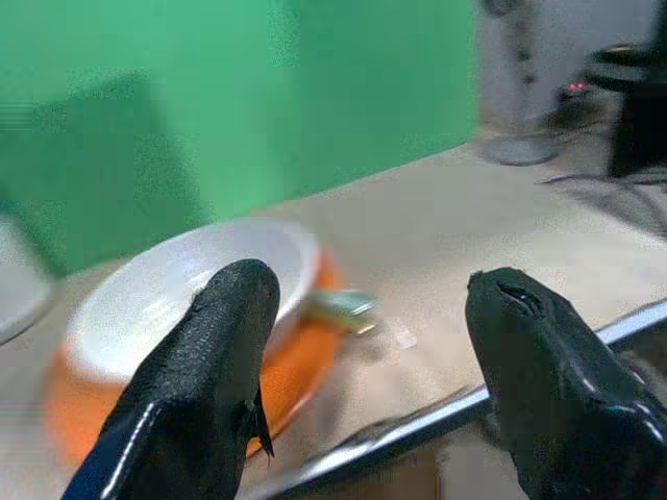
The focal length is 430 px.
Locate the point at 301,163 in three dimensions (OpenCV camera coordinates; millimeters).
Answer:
(-42, -103, 508)

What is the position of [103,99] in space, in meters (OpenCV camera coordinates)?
(-0.228, -0.146, 0.412)

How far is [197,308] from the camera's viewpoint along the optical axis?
2.97 inches

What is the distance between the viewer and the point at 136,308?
306 mm

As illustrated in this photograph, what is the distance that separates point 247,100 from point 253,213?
5.27 inches

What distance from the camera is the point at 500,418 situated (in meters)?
0.082

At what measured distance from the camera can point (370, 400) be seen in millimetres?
277

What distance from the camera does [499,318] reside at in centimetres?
8.3

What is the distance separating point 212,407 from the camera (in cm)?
6.1

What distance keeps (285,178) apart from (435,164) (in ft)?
0.640

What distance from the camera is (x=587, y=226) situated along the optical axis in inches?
15.19

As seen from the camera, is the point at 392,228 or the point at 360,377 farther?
the point at 392,228

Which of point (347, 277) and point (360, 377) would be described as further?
point (347, 277)

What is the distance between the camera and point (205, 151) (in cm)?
46.7

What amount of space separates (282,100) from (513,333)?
1.425 ft

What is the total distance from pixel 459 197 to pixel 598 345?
0.421 meters

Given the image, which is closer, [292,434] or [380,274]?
[292,434]

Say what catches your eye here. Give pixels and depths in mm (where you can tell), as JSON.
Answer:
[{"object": "white bowl", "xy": [199, 286]}, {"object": "orange plate", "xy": [297, 365], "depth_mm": 286}]
